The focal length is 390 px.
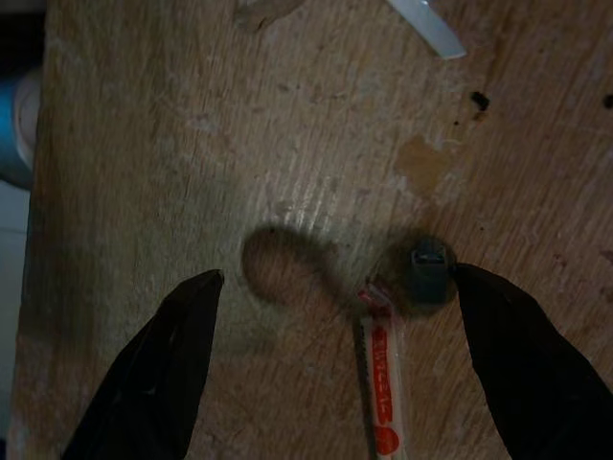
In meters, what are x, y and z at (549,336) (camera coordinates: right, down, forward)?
(0.046, 0.021, 0.074)

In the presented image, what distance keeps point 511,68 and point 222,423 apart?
153 millimetres

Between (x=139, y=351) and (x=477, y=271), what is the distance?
7.7cm

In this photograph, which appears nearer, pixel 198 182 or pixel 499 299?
pixel 499 299

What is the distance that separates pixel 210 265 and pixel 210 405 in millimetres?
59

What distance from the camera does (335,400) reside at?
13.7 centimetres

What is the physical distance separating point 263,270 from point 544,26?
4.03 inches

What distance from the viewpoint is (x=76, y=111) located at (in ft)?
0.387

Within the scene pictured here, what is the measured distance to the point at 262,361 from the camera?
0.138 metres

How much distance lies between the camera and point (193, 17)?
0.348ft

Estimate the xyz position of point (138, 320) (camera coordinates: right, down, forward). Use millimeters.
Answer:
(-60, 34, 137)

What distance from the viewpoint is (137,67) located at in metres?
0.111

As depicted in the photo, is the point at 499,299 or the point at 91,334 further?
the point at 91,334

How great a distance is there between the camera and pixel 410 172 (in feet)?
0.368

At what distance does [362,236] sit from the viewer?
0.393ft

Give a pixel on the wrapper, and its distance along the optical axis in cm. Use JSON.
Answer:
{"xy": [380, 375], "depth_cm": 12.4}

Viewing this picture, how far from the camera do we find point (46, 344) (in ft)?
0.477

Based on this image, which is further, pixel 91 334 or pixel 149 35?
pixel 91 334
